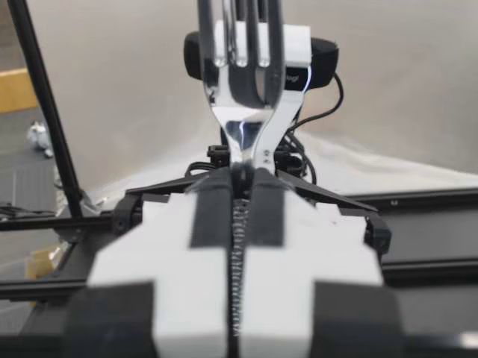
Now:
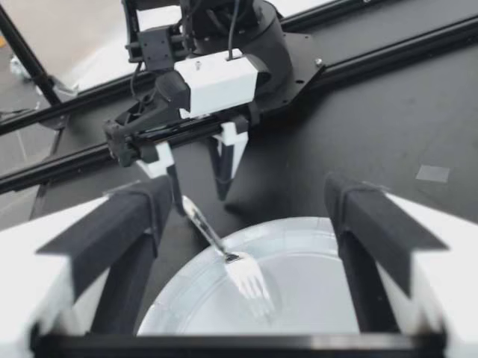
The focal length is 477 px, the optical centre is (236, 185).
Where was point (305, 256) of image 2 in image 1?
out of view
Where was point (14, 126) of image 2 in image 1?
[28, 225]
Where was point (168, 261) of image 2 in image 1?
out of view
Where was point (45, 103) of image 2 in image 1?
[67, 213]
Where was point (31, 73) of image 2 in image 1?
[65, 184]
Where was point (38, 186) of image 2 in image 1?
[35, 302]
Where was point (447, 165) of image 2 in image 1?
out of view
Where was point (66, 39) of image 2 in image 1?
[107, 160]
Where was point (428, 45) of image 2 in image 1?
[448, 273]
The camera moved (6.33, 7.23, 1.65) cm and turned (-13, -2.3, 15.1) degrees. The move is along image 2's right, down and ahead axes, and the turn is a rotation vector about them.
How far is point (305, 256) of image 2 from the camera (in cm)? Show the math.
In image 1: out of view, so can't triangulate
Depth: about 42.4 cm
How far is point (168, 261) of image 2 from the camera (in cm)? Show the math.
In image 1: out of view, so can't triangulate
Depth: about 48.7 cm
